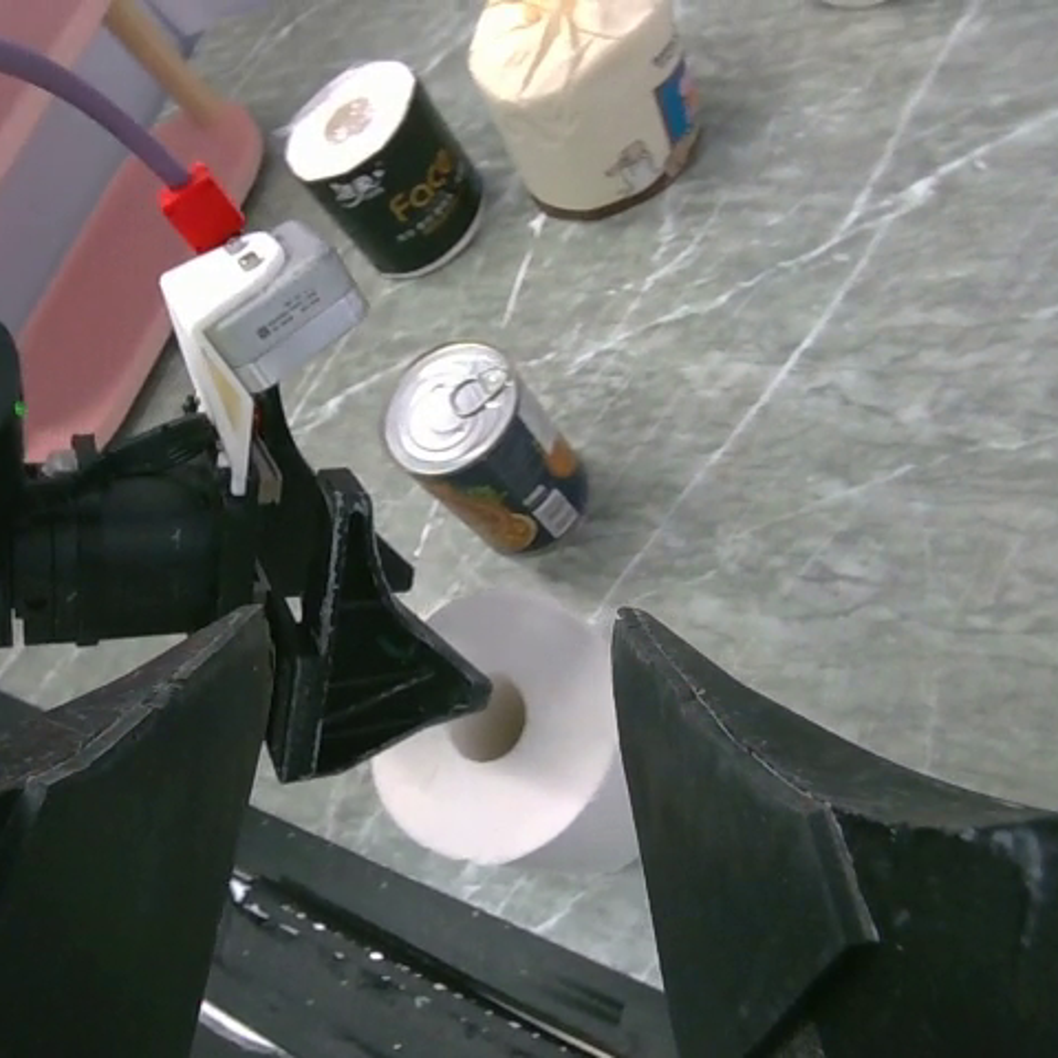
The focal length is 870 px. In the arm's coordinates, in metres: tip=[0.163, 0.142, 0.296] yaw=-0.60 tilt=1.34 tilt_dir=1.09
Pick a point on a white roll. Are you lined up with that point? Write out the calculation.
White roll: pixel (483, 787)
Going straight down, the gripper lands at: (754, 816)
Error right in the image ≈ -0.084 m
Error up in the image ≈ 0.004 m
Image right, in the arm's axes = (cos(yaw), sin(yaw)) = (cos(-0.60), sin(-0.60)) = (0.825, -0.565)
Image up, in the arm's axes = (-sin(yaw), cos(yaw)) = (0.565, 0.825)
Move = error right × image right + error up × image up = -0.084 × (0.825, -0.565) + 0.004 × (0.565, 0.825) = (-0.067, 0.051) m
Target = tip + move = (0.163, 0.142) + (-0.067, 0.051) = (0.096, 0.193) m
Distance to move = √((-0.067)² + 0.051²) = 0.084 m
Lined up (within 0.02 m)? 0.084 ≥ 0.02, so no
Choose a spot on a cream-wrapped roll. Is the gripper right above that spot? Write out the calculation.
Cream-wrapped roll: pixel (580, 78)
Going straight down, the gripper lands at: (754, 816)
Error right in the image ≈ -0.025 m
Error up in the image ≈ 0.374 m
Image right, in the arm's axes = (cos(yaw), sin(yaw)) = (cos(-0.60), sin(-0.60)) = (0.825, -0.565)
Image up, in the arm's axes = (-sin(yaw), cos(yaw)) = (0.565, 0.825)
Move = error right × image right + error up × image up = -0.025 × (0.825, -0.565) + 0.374 × (0.565, 0.825) = (0.191, 0.323) m
Target = tip + move = (0.163, 0.142) + (0.191, 0.323) = (0.354, 0.465) m
Distance to move = √(0.191² + 0.323²) = 0.375 m
Lined up (within 0.02 m)? 0.375 ≥ 0.02, so no
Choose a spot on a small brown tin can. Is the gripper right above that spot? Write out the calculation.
Small brown tin can: pixel (468, 430)
Going straight down, the gripper lands at: (754, 816)
Error right in the image ≈ -0.090 m
Error up in the image ≈ 0.166 m
Image right, in the arm's axes = (cos(yaw), sin(yaw)) = (cos(-0.60), sin(-0.60)) = (0.825, -0.565)
Image up, in the arm's axes = (-sin(yaw), cos(yaw)) = (0.565, 0.825)
Move = error right × image right + error up × image up = -0.090 × (0.825, -0.565) + 0.166 × (0.565, 0.825) = (0.020, 0.188) m
Target = tip + move = (0.163, 0.142) + (0.020, 0.188) = (0.183, 0.330) m
Distance to move = √(0.020² + 0.188²) = 0.189 m
Lined up (within 0.02 m)? 0.189 ≥ 0.02, so no
